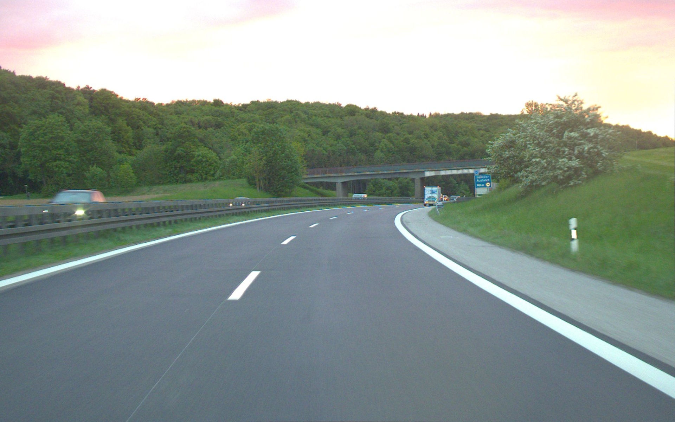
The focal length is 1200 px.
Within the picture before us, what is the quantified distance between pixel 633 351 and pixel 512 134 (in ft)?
190

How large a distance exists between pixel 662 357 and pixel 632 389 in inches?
70.5

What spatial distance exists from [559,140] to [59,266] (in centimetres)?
3781

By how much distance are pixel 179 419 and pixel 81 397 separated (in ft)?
3.77

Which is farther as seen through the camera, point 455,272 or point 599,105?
point 599,105

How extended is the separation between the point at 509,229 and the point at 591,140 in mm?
18226

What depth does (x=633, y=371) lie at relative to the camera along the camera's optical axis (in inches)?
401

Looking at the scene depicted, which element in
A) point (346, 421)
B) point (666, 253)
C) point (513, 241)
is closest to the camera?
point (346, 421)

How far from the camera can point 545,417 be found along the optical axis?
8.12 m

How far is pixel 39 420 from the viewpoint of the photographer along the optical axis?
792cm

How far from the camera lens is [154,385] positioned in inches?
371

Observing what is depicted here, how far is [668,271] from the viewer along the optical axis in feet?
62.4

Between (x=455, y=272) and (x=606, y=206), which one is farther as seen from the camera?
(x=606, y=206)

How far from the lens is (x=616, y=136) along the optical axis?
2206 inches

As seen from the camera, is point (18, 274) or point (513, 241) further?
point (513, 241)

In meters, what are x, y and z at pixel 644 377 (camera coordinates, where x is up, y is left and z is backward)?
(-1.38, -2.51, -9.80)

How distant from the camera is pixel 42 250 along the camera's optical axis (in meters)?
26.2

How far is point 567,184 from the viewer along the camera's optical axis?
59274 millimetres

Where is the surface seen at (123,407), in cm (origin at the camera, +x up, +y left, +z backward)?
(-139, 147, -837)

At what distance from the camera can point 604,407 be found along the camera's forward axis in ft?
28.0

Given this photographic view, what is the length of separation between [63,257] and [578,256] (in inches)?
418

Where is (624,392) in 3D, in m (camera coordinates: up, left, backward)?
(-1.39, -2.17, -9.05)

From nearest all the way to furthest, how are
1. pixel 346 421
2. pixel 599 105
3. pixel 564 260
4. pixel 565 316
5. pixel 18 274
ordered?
pixel 346 421
pixel 565 316
pixel 18 274
pixel 564 260
pixel 599 105
